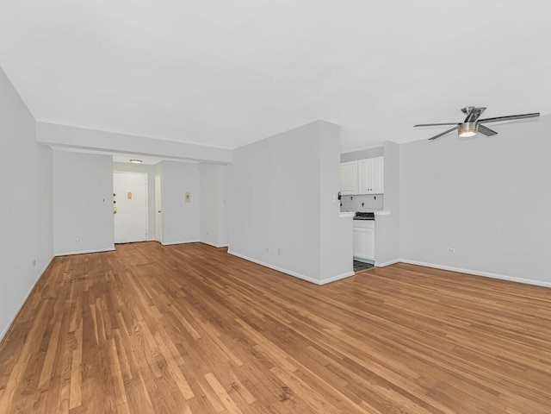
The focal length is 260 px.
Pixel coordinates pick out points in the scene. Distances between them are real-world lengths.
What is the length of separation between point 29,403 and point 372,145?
19.7 feet

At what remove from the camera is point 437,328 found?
260 cm

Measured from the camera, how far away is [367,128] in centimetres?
446

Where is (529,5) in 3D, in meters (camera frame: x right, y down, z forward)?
(1.67, -1.32, 1.67)

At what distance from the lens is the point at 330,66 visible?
2414mm

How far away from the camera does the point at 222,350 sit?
2195 millimetres

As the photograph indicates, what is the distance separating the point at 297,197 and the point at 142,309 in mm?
2732

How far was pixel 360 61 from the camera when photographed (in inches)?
91.7

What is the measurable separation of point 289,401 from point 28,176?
175 inches

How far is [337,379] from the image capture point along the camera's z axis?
6.02ft

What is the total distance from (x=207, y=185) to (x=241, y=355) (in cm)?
635

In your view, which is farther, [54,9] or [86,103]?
[86,103]

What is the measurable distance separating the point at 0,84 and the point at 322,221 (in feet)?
12.9

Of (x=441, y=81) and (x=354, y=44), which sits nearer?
(x=354, y=44)

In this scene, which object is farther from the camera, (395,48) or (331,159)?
(331,159)

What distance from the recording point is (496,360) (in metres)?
2.06

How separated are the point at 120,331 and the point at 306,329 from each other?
184 centimetres

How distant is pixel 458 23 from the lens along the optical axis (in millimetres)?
1834

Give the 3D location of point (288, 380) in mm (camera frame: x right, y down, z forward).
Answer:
(95, 1238, 1820)

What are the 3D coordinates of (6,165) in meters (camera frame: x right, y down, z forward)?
(-2.80, -0.43, 2.66)

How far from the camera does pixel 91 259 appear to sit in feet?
18.7

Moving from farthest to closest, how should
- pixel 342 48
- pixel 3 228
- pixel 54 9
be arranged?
1. pixel 3 228
2. pixel 342 48
3. pixel 54 9

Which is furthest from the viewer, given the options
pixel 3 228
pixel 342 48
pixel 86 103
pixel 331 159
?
pixel 331 159
